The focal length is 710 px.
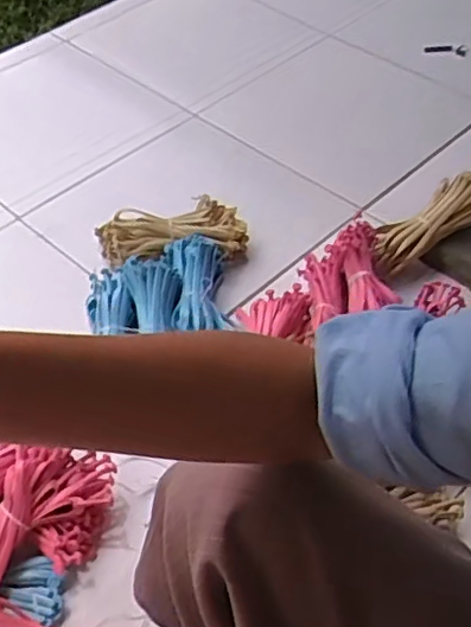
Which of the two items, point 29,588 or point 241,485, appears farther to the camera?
point 29,588

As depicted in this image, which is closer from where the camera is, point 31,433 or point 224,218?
point 31,433

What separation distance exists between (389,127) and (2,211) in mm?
786

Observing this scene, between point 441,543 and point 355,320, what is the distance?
175 millimetres

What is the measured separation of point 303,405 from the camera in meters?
0.346

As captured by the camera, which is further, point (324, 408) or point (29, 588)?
point (29, 588)

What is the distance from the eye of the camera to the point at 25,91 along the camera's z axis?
4.837 ft

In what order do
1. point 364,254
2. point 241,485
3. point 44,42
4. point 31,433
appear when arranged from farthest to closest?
1. point 44,42
2. point 364,254
3. point 241,485
4. point 31,433

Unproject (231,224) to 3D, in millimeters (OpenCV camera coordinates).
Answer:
(-5, -130, 1049)

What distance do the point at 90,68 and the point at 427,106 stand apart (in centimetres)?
67.8

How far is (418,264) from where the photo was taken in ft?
3.324

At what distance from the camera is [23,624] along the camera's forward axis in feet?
2.306

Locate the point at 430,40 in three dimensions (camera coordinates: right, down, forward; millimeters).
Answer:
(381, -532, 1419)

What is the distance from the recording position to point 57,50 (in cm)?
146.5

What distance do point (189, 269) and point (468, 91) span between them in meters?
0.801

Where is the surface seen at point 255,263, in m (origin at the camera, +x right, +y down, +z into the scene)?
(0.031, -0.075, 1.085)

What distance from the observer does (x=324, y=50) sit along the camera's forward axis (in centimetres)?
135.8

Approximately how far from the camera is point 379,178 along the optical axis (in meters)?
1.537

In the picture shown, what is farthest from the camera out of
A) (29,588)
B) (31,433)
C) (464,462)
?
(29,588)

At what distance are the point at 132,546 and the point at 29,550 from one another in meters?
0.122

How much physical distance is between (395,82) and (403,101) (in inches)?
2.26

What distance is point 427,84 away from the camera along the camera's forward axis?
4.627 ft

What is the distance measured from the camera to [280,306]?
3.090 feet
